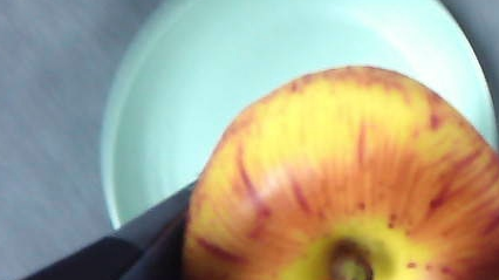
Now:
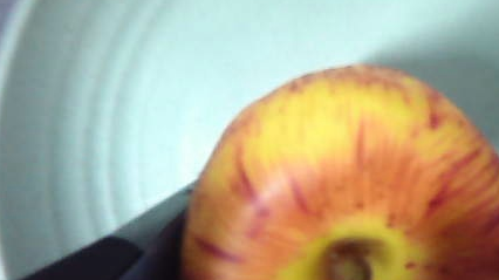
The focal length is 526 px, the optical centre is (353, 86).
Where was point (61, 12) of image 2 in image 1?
[146, 77]
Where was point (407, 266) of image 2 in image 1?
moved
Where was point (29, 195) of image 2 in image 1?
[128, 169]
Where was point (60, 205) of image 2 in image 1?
[143, 175]
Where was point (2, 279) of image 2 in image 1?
[114, 210]
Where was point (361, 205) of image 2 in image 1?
moved
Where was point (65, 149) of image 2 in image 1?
[146, 146]
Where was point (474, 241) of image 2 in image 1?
moved
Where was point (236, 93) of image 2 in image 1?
[232, 112]
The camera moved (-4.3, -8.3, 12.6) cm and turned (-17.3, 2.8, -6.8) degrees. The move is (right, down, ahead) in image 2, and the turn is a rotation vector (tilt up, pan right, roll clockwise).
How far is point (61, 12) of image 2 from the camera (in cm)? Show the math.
Match in image 1: (146, 77)
Lens distortion: small
Corrected for the turn = (146, 77) rotated by (17.3, -2.8, 6.8) degrees = (114, -118)
Parallax in y = -118 - 12 = -130 px
Pixels from centre = -118 - 86 = -204 px
Depth = (focal length * move down - pixels from centre * move ahead) / parallax = (526 * (-8.3) - (-204) * 12.6) / (-130) = (-4365.8 - (-2570.4)) / (-130) = -1795.4 / (-130) = 13.8 cm
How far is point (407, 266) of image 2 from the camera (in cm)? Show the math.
Match in image 1: it moved, so can't triangulate
Estimated depth: about 8.5 cm
